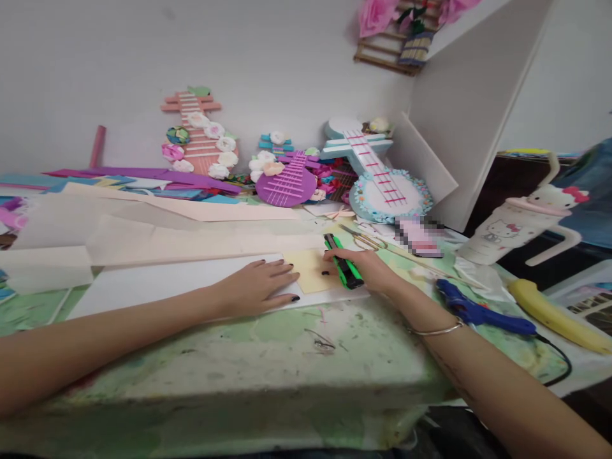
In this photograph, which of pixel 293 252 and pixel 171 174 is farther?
pixel 171 174

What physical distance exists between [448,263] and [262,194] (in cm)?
56.5

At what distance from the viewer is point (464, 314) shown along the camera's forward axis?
1.057 feet

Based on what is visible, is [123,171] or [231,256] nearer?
[231,256]

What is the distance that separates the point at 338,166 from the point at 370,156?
0.127 m

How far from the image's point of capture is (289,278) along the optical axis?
12.32 inches

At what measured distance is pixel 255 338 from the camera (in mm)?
244

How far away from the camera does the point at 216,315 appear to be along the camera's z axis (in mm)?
233

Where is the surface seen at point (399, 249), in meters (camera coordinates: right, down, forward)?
(0.231, 0.066, 0.514)

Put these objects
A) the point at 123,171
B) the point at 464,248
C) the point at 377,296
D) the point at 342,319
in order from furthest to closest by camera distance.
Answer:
1. the point at 123,171
2. the point at 464,248
3. the point at 377,296
4. the point at 342,319

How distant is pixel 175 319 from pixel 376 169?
691 mm

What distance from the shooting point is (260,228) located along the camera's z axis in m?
0.483

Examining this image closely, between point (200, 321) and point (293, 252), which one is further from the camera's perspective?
point (293, 252)

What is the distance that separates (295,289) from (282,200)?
0.410 meters

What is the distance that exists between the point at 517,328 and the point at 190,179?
887mm

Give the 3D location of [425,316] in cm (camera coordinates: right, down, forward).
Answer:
(15.5, 15.3, 27.3)

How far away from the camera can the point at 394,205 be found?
0.621m

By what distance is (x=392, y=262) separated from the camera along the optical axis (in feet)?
1.503

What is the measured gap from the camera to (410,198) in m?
0.643

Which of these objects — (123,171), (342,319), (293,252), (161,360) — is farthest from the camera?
(123,171)

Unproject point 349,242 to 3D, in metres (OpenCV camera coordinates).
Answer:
(0.106, 0.044, 0.505)

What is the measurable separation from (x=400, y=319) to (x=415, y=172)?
2.020ft

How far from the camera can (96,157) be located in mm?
698
